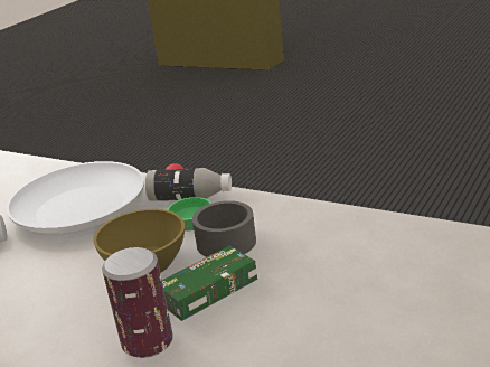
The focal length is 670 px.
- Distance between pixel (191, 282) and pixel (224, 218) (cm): 18.6
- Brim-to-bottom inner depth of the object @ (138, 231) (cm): 5.1
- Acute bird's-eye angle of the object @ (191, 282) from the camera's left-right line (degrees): 39
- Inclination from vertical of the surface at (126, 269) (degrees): 89
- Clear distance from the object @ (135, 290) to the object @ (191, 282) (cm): 2.1
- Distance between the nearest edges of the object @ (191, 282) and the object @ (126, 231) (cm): 3.6
